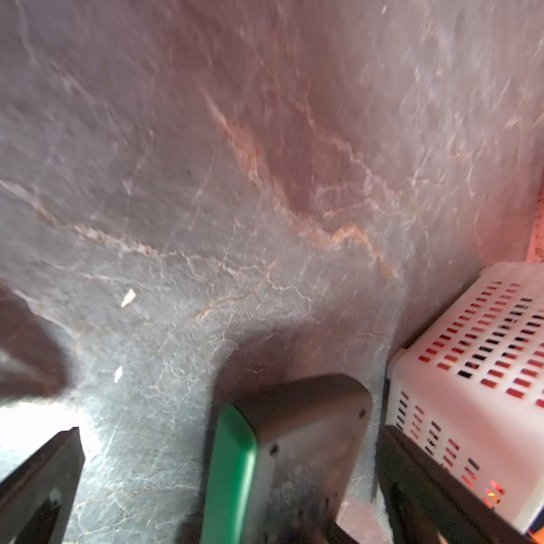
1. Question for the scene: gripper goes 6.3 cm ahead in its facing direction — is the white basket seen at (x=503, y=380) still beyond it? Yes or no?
yes
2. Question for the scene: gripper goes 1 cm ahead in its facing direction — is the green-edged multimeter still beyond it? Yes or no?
yes
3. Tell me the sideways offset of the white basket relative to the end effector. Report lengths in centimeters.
18.4 cm right
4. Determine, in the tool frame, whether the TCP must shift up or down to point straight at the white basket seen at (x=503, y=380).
down
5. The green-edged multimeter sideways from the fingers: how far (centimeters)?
2.6 cm right
